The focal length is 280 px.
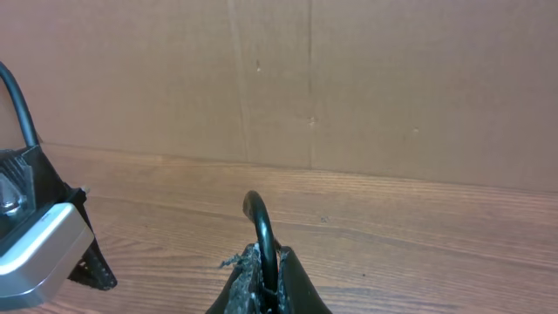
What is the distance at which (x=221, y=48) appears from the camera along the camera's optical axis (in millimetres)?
533

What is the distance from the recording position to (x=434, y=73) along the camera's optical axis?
45.8 cm

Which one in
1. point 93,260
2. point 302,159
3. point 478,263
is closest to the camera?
point 93,260

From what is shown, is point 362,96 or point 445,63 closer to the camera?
point 445,63

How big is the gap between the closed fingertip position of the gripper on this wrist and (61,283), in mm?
104

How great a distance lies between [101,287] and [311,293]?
0.235 metres

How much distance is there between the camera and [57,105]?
2.426 feet

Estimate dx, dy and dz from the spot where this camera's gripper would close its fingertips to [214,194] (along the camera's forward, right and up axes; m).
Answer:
(0.496, -0.130, -0.045)

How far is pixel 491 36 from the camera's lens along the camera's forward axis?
41.0 cm

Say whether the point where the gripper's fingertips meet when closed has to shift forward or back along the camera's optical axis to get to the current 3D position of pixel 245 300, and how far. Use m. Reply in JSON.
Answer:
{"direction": "back", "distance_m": 0.035}

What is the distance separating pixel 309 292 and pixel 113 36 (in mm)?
681

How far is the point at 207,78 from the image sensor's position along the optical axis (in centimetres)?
57.5

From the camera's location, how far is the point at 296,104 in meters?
0.554

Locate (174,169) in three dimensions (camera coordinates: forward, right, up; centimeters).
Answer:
(67.7, -24.4, -3.4)

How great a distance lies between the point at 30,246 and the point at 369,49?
1.581 ft

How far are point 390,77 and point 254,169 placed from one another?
33.9 cm

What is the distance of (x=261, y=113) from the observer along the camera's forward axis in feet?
1.924

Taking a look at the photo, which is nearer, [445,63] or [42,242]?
[42,242]

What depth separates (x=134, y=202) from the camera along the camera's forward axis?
0.592 m

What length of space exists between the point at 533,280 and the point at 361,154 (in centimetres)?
31.3

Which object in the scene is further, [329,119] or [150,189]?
[150,189]

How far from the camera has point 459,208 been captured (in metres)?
0.496

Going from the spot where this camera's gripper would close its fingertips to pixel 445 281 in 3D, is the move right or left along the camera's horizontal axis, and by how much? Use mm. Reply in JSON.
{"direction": "right", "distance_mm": 237}

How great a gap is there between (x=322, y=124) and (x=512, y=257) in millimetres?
365

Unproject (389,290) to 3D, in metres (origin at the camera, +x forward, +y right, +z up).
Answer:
(0.389, 0.156, -0.186)

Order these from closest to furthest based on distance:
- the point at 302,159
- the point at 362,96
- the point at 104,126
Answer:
the point at 362,96, the point at 302,159, the point at 104,126

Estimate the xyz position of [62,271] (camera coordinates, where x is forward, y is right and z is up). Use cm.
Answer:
(12.8, -9.8, -5.3)
